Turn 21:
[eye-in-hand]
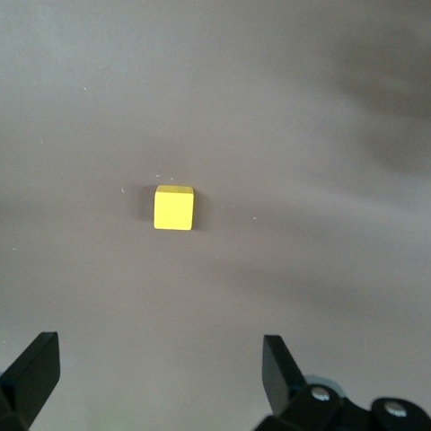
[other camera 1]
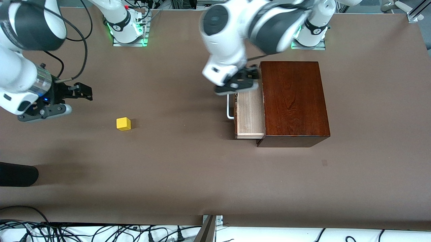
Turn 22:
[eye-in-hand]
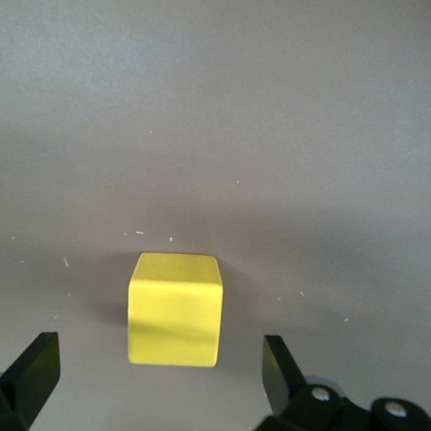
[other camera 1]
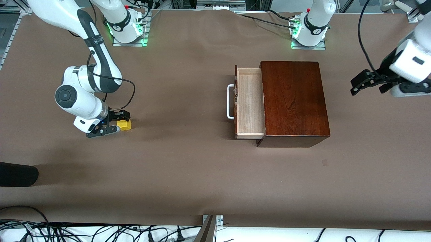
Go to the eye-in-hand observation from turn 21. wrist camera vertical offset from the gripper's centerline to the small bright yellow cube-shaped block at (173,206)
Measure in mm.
Up: 39 millimeters
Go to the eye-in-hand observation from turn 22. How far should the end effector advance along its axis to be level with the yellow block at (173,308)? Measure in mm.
22 millimeters
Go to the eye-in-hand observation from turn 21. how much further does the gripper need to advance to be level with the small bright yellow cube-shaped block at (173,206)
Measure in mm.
289 millimeters
